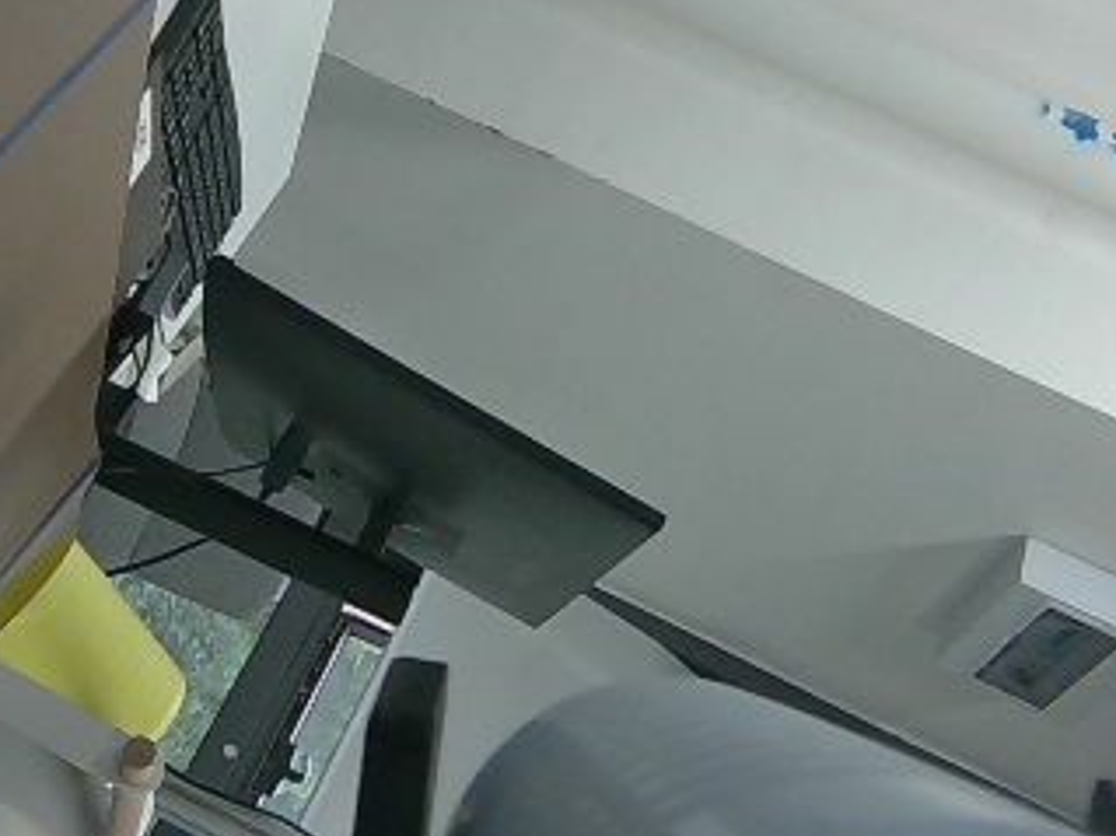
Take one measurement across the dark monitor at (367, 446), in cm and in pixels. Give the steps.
Actual size ≈ 31.2 cm
Edges: (208, 353), (598, 580)
Apparent size = √((598 − 208)² + (580 − 353)²) = 451 px
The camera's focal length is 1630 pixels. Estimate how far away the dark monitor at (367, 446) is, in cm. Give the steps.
Depth = focal length × actual size ÷ apparent size = 1630 × 31.2 ÷ 451 = 112.8 cm
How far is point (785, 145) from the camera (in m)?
2.490
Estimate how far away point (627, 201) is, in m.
2.380
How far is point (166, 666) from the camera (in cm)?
70.1
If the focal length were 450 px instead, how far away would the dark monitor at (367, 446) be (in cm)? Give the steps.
Depth = focal length × actual size ÷ apparent size = 450 × 31.2 ÷ 451 = 31.1 cm
